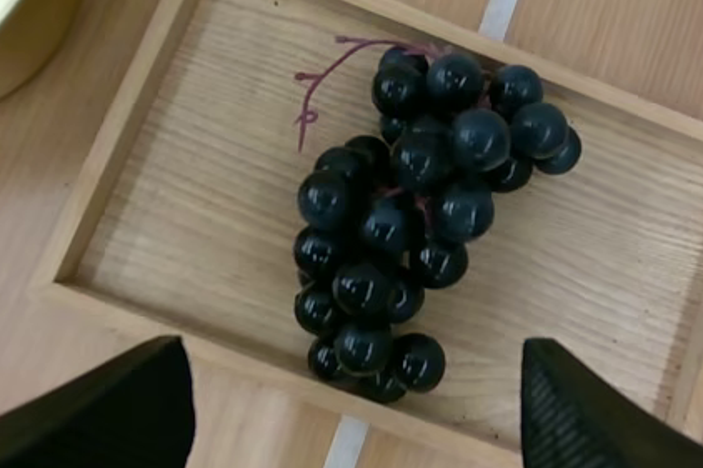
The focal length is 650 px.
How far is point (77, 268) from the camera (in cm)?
25.4
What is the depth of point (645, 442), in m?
0.08
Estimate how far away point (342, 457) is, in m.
0.26
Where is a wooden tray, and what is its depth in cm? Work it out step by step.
Pixel: (618, 257)
Edge pixels: (346, 412), (490, 41)
Apparent size = √((490 − 346)² + (412 − 41)²) = 398 px
Actual size ≈ 15.8 cm
Depth = focal length × actual size ÷ apparent size = 650 × 15.8 ÷ 398 = 25.8 cm
